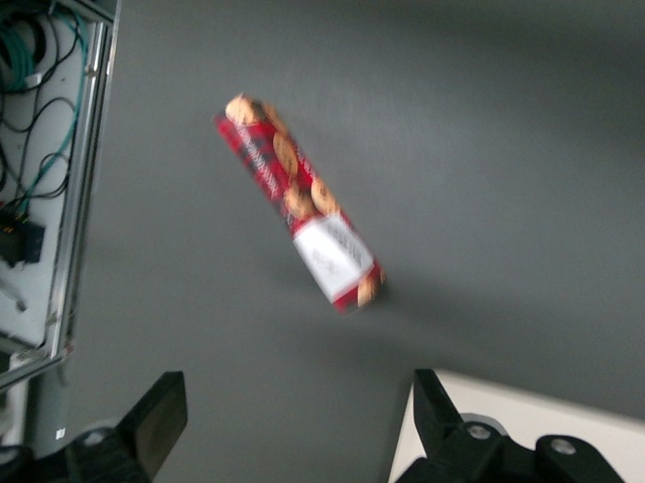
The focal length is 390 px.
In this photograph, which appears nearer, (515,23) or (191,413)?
(515,23)

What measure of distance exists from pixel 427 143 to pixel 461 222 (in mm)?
93

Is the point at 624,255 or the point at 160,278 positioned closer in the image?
the point at 624,255

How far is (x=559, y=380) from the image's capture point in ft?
1.390

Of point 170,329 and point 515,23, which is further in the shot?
point 170,329

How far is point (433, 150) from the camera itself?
41.9 centimetres

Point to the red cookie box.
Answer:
(299, 200)

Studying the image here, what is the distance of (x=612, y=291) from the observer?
40.4cm

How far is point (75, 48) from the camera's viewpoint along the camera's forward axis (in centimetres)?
72.2

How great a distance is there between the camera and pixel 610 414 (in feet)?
1.378

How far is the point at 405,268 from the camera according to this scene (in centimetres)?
43.6

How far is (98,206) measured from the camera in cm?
50.5

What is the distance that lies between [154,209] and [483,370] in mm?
435

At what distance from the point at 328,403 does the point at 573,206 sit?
1.146 feet

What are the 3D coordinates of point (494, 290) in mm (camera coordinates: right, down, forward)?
(184, 48, 425)

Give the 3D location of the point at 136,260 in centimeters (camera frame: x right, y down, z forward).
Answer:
(-24.2, 1.7, 50.0)

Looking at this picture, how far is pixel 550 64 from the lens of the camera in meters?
0.391

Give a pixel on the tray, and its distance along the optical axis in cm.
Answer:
(524, 433), 42.2 cm

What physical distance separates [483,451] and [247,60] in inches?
17.87
